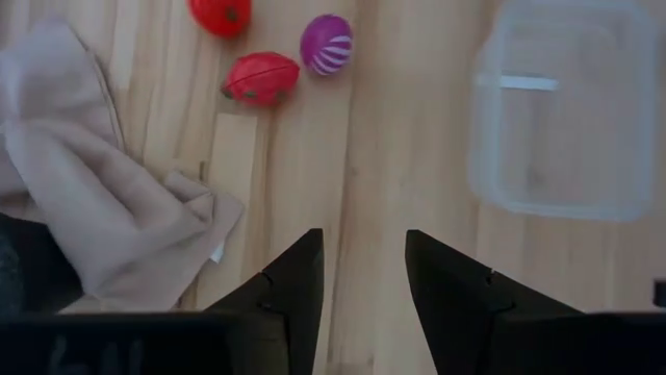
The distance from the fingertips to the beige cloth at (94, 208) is 0.270 meters.
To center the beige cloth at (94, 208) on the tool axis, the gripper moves 0.212 meters to the left and 0.053 meters down.
